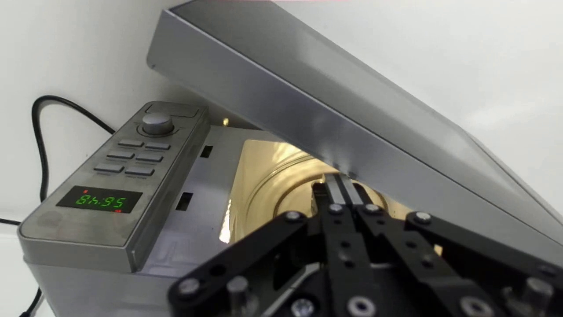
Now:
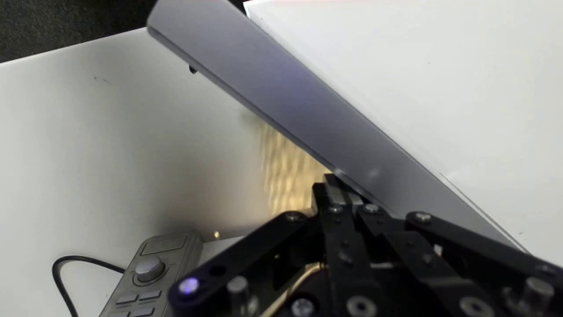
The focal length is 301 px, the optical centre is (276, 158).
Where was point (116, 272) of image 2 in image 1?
[105, 131]
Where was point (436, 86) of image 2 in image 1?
[508, 31]
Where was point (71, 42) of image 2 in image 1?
out of view
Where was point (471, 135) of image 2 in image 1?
[513, 97]
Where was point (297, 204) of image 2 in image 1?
hidden
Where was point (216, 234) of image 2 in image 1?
[225, 121]
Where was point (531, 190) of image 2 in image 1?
[536, 170]
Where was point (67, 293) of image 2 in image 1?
[42, 138]
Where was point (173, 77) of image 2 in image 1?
out of view
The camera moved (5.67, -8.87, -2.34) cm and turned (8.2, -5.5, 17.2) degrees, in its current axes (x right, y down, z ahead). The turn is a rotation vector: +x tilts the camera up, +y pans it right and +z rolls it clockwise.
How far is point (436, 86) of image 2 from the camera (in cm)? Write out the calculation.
In image 1: (508, 31)
Lens distortion: small
Without the rotation = (508, 31) rotated by (-8.2, 5.5, -17.2) degrees = (496, 5)
Shift in y = 5 - 86 = -81 px
Pixels from centre = 5 - 158 = -153 px
Depth = (focal length × move down - pixels from centre × move ahead) / shift = (301 × (-8.87) - (-153) × (-2.34)) / (-81) = (-2669.87 - 358.02) / (-81) = -3027.89 / (-81) = 37.4 cm
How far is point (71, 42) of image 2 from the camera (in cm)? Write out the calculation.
In image 1: out of view, so can't triangulate
Depth ≈ 121.7 cm
